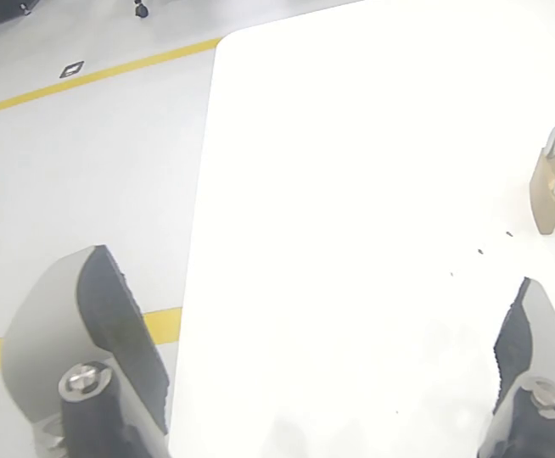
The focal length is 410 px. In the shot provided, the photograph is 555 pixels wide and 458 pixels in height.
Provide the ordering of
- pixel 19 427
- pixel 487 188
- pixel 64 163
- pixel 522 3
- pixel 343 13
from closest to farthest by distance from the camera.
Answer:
pixel 487 188
pixel 522 3
pixel 343 13
pixel 19 427
pixel 64 163

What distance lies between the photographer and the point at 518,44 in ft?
1.164

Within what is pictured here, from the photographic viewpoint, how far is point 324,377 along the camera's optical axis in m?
0.234

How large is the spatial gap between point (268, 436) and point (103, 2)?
3.308m

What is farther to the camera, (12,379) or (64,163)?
(64,163)

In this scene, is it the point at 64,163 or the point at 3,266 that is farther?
the point at 64,163

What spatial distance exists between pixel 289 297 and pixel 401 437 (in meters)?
0.112

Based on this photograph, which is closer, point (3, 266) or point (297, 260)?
point (297, 260)

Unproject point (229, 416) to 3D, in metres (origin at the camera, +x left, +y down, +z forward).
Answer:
(0.029, 0.111, 0.237)

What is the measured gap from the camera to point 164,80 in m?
1.972

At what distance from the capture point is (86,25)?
2698 millimetres

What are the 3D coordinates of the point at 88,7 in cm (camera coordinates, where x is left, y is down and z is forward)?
(124.5, -146.4, 289.7)

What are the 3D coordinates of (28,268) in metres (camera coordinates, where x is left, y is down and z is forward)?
(0.831, 0.134, 1.433)

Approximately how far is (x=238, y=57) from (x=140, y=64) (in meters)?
1.880

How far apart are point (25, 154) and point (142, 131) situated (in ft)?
1.924

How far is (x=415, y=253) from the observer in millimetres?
263

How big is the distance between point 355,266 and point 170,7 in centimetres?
266.9

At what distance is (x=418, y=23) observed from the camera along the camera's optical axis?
0.415 m

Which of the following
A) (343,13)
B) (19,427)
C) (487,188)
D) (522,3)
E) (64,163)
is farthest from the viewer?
(64,163)

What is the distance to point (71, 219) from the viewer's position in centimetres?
152.7

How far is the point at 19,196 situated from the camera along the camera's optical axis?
1.719 m

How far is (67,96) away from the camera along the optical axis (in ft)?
7.060

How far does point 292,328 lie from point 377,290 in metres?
0.060
